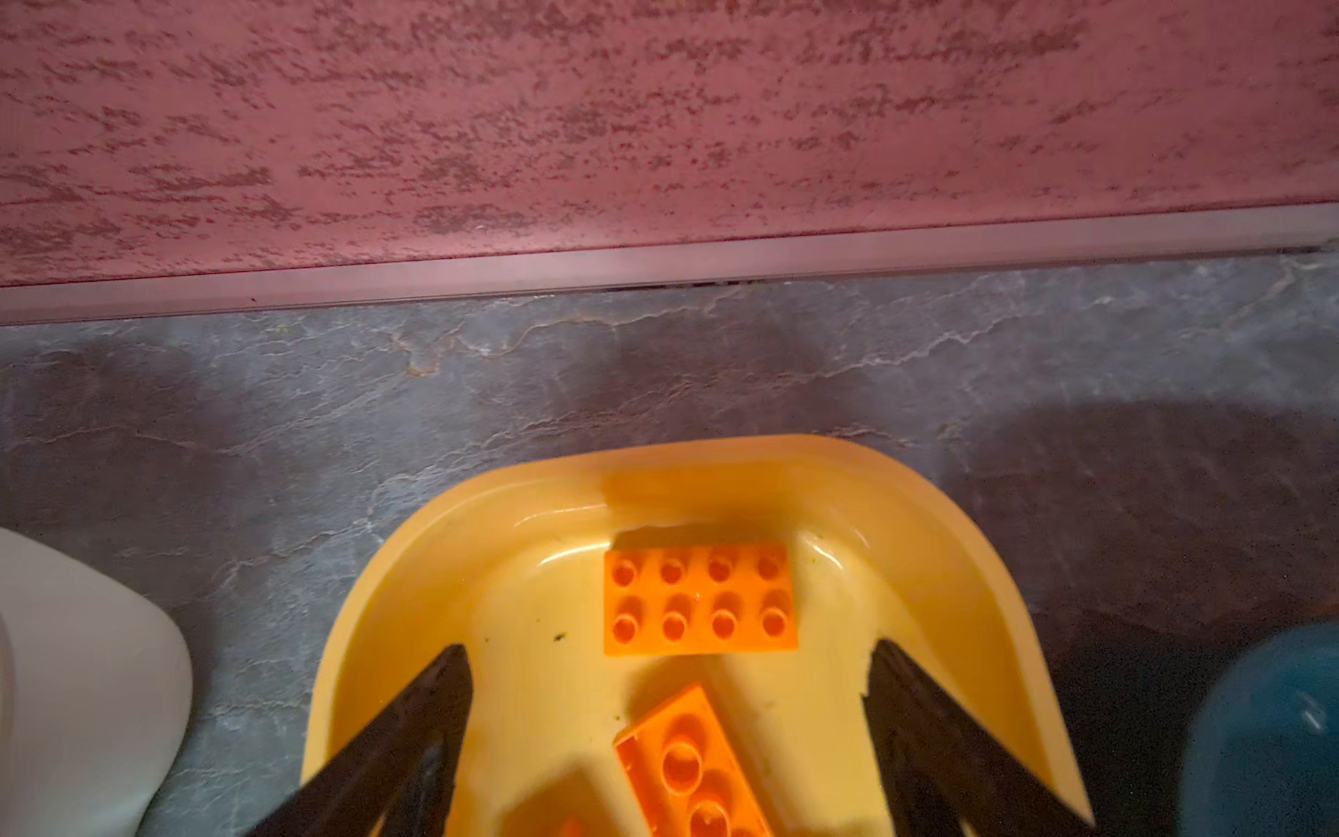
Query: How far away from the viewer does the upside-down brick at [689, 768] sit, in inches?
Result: About 5.5 inches.
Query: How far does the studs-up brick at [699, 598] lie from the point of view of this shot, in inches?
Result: About 6.2 inches.
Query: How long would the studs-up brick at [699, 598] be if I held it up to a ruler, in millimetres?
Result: About 63 millimetres.
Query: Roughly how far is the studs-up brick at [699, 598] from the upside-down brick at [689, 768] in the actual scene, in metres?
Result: About 0.044 metres.
